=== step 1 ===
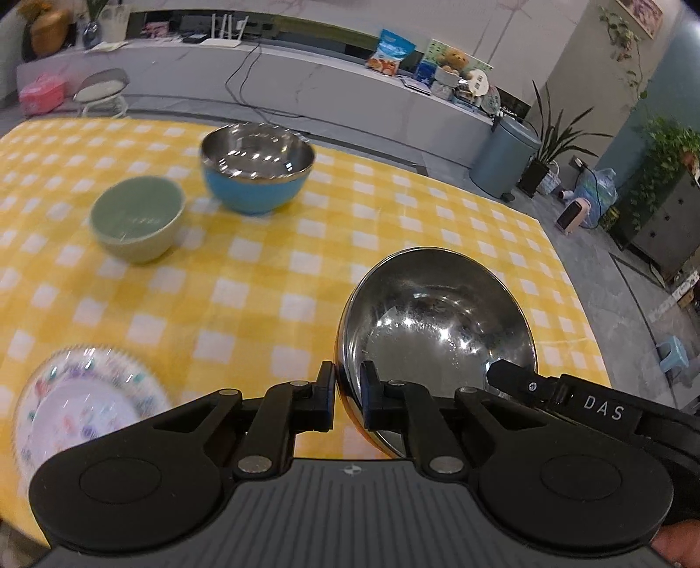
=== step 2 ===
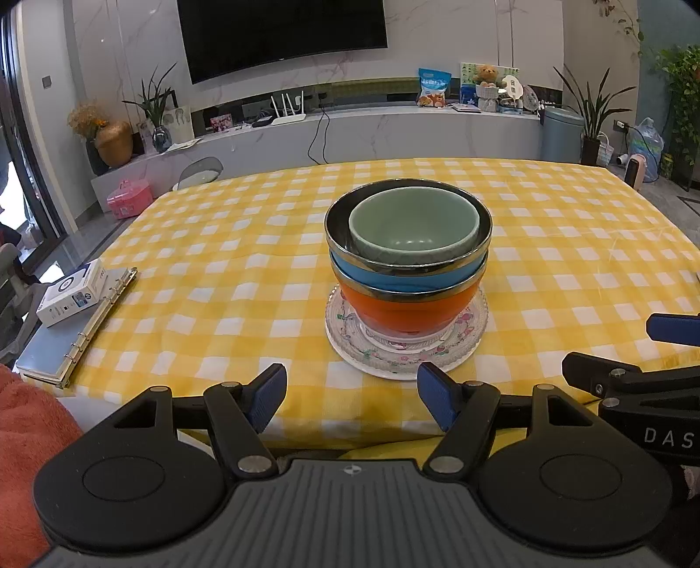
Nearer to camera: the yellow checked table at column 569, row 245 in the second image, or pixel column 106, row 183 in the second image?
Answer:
yellow checked table at column 569, row 245 in the second image
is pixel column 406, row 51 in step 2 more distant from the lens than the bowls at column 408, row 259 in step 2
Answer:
yep
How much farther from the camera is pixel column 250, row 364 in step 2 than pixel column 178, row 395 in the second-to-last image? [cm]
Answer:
7.2
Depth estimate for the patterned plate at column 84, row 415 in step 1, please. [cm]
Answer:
15.9
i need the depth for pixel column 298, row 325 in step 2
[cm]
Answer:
30.4
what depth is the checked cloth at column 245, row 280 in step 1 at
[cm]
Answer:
28.2
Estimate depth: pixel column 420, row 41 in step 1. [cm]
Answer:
128.3
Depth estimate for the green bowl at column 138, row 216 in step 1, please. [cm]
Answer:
26.5
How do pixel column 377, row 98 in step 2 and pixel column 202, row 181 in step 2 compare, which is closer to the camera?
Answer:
pixel column 202, row 181 in step 2
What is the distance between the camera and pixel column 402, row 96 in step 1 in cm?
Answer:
134.0
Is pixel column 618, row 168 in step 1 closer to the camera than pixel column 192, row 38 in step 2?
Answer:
nope
